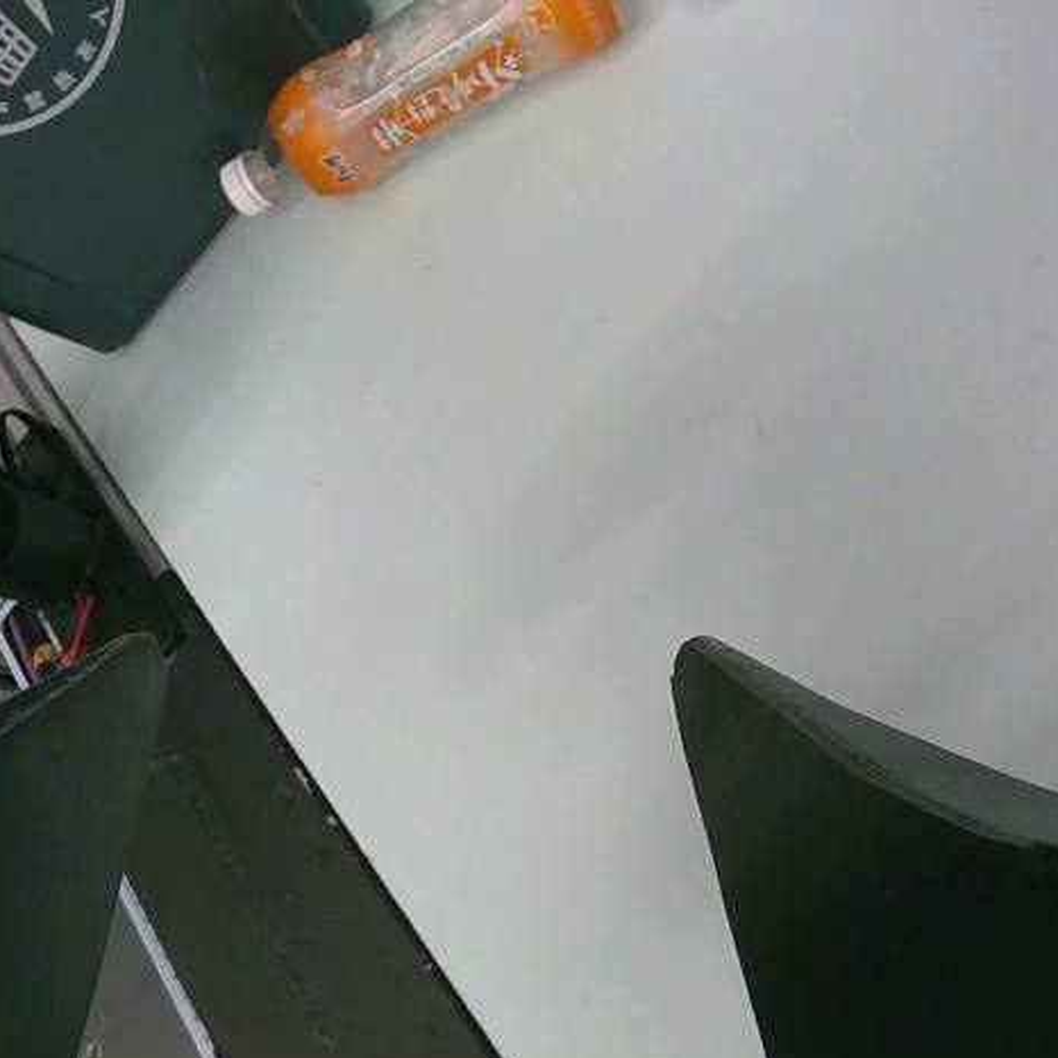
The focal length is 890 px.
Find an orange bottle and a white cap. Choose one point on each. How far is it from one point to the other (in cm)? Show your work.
Orange bottle: pixel (364, 103), depth ~ 42.5 cm
White cap: pixel (248, 171), depth ~ 47.0 cm
Gap in the image plane ~ 6.6 cm
Depth gap = 47.0 - 42.5 = 4.5 cm
Distance = sqrt(gap in the image plane**2 + depth gap**2) = sqrt(6.6**2 + 4.5**2) = 8.0 cm
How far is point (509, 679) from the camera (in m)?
0.389
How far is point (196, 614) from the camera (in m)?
0.483
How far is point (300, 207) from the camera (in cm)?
50.7
